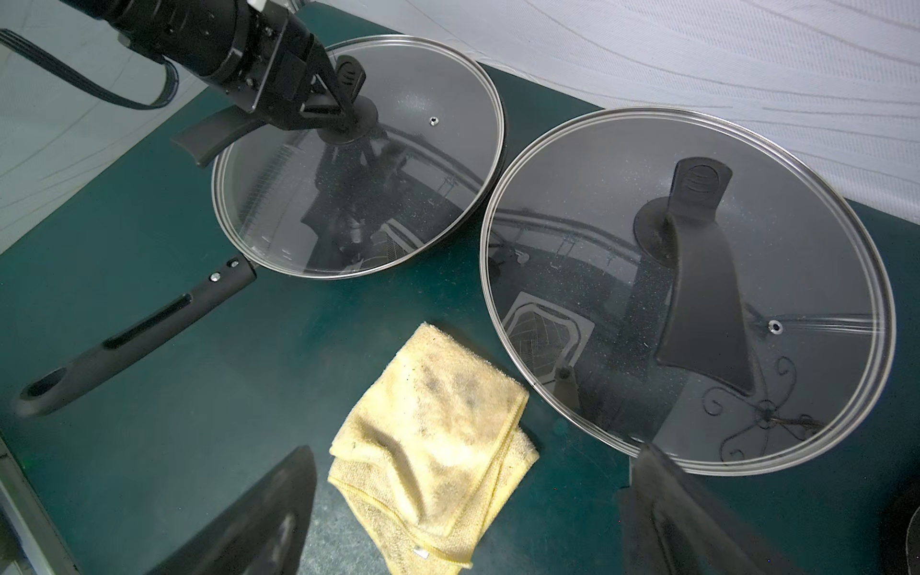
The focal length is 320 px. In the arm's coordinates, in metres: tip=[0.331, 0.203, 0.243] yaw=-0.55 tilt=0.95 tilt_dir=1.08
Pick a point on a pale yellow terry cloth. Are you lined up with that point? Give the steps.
Pale yellow terry cloth: pixel (432, 452)
Spot straight below the gripper: (486, 466)
Error right in the picture ≈ -0.049 m
Error up in the picture ≈ 0.010 m
Picture right, in the arm's axes = (cos(yaw), sin(yaw)) = (cos(-0.55), sin(-0.55)) = (0.853, -0.523)
Picture up, in the arm's axes = (-sin(yaw), cos(yaw)) = (0.523, 0.853)
Move = error right * picture right + error up * picture up = -0.049 * (0.853, -0.523) + 0.010 * (0.523, 0.853) = (-0.037, 0.034) m
Target = tip + move = (0.331, 0.203) + (-0.037, 0.034) = (0.294, 0.237) m
Distance to move = sqrt((-0.037)^2 + 0.034^2) = 0.050 m
Lined up (within 0.02 m)? 0.050 >= 0.02, so no
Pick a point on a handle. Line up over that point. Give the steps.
Handle: pixel (103, 360)
Spot straight below the gripper: (486, 466)
Error right in the picture ≈ -0.295 m
Error up in the picture ≈ 0.066 m
Picture right, in the arm's axes = (cos(yaw), sin(yaw)) = (cos(-0.55), sin(-0.55)) = (0.853, -0.523)
Picture up, in the arm's axes = (-sin(yaw), cos(yaw)) = (0.523, 0.853)
Move = error right * picture right + error up * picture up = -0.295 * (0.853, -0.523) + 0.066 * (0.523, 0.853) = (-0.217, 0.211) m
Target = tip + move = (0.331, 0.203) + (-0.217, 0.211) = (0.114, 0.414) m
Distance to move = sqrt((-0.217)^2 + 0.211^2) = 0.303 m
Already lined up (within 0.02 m)? 0.303 >= 0.02, so no
